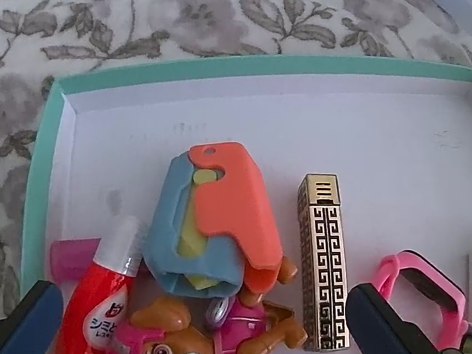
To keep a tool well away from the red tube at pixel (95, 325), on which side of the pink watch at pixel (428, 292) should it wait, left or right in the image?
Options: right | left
right

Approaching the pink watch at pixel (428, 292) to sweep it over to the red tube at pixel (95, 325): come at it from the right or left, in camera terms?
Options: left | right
right

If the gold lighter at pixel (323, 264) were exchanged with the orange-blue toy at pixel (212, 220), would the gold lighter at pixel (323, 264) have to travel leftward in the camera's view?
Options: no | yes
yes

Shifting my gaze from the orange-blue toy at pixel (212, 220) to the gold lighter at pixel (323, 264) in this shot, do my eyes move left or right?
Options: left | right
right

